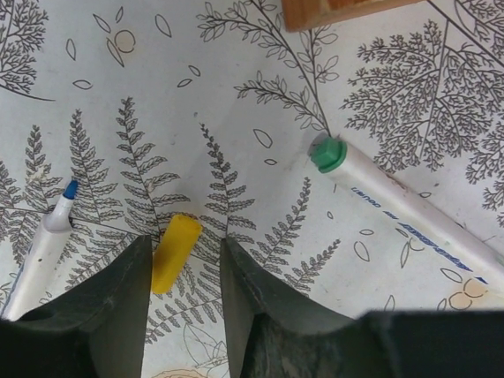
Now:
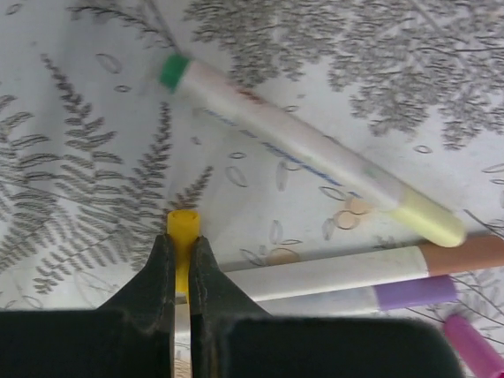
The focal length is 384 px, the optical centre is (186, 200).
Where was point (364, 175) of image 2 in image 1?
[494, 264]
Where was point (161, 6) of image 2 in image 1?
[322, 94]
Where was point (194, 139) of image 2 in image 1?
[328, 214]
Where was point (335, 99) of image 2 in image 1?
[469, 190]
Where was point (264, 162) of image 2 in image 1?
[391, 240]
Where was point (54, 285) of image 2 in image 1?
[160, 336]
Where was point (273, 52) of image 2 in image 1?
[418, 143]
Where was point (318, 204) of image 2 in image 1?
[435, 284]
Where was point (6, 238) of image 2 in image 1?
hidden
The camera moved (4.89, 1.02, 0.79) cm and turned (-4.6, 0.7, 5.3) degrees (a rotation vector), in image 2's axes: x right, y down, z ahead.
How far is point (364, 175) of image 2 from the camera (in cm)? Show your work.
Match in image 1: (494, 264)
Lens distortion: small
With the camera's turn undone = (494, 264) rotated by (4.6, -0.7, -5.3) degrees = (487, 204)
Parallax in x = 487 − 364 = 123 px
Pixels from centre = 487 − 186 = 301 px
Depth = (focal length × move right − pixels from centre × move ahead) ÷ parallax = (384 × 4.89 − 301 × 0.79) ÷ 123 = (1877.76 − 237.79) ÷ 123 = 1639.97 ÷ 123 = 13.3 cm
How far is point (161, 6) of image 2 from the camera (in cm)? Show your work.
Match in image 1: (322, 94)
Lens distortion: small
With the camera's turn undone = (322, 94) rotated by (4.6, -0.7, -5.3) degrees = (308, 48)
Parallax in x = 308 − 161 = 147 px
Pixels from centre = 308 − 186 = 122 px
Depth = (focal length × move right − pixels from centre × move ahead) ÷ parallax = (384 × 4.89 − 122 × 0.79) ÷ 147 = (1877.76 − 96.38) ÷ 147 = 1781.38 ÷ 147 = 12.1 cm
